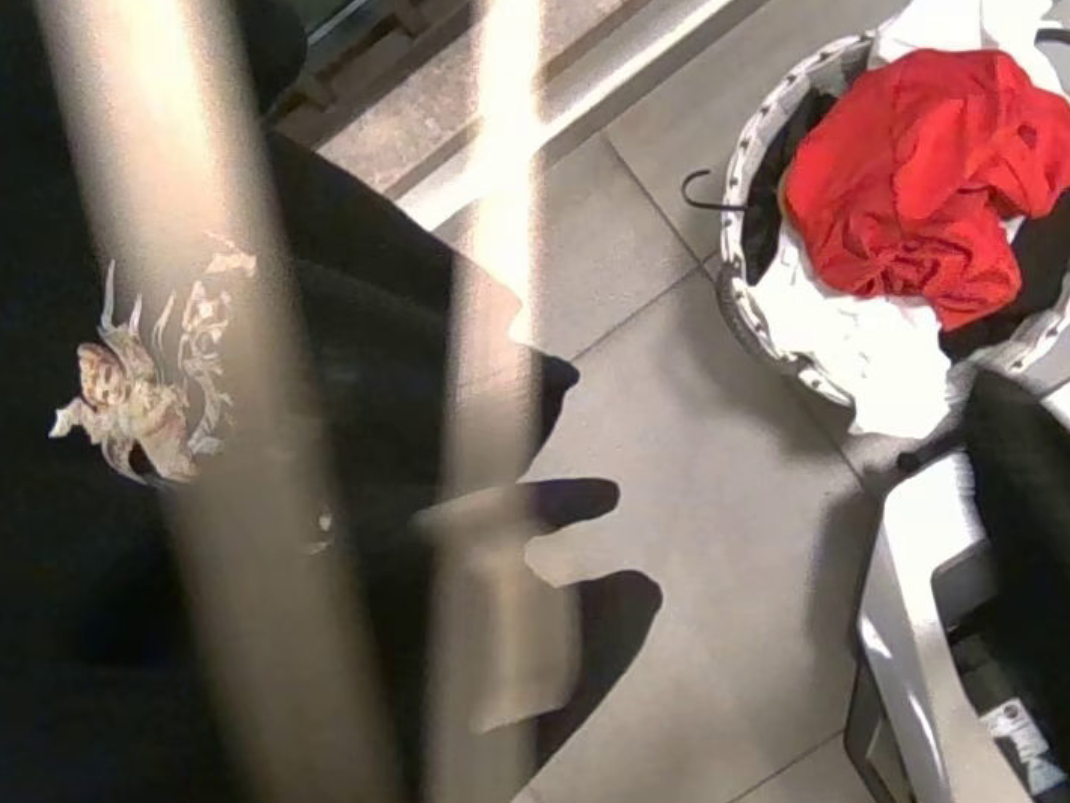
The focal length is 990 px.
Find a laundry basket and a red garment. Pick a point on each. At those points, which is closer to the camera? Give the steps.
Laundry basket: at (835, 65), depth: about 96.9 cm
Red garment: at (948, 148), depth: about 84.4 cm
Compare the depths: 84.4 < 96.9
Closer: red garment
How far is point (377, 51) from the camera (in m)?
1.067
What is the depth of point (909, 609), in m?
1.022
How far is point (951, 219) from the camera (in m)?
0.862
